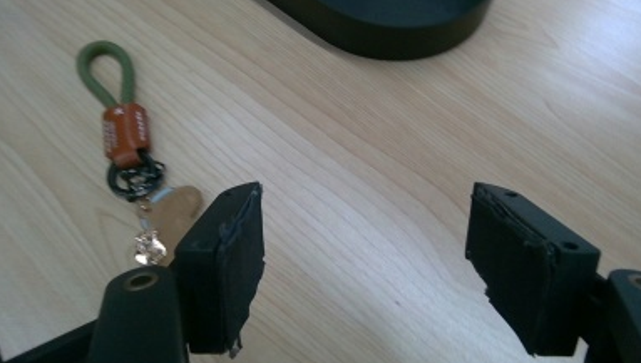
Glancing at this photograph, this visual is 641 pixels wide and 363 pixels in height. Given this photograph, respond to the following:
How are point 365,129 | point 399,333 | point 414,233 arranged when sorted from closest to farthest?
point 399,333 → point 414,233 → point 365,129

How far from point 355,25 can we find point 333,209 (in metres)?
0.117

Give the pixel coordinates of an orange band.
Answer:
(124,134)

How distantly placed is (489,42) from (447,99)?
6.1 centimetres

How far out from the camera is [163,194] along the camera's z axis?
0.681ft

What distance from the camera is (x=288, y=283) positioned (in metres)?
0.187

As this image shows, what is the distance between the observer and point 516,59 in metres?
0.245

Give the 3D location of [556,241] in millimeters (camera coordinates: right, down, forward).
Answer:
(45, 12, 68)

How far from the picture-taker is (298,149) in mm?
220

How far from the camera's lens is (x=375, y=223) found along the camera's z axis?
0.199 m

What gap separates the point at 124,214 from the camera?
20.5cm

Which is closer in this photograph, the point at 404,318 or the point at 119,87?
the point at 404,318

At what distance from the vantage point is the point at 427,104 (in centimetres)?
23.1

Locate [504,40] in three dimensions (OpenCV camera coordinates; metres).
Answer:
(0.130, -0.099, 0.252)

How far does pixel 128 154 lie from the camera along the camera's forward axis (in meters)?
0.209

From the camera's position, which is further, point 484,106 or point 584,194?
point 484,106

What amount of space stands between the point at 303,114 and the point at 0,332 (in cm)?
19.2

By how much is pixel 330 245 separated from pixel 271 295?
40 mm
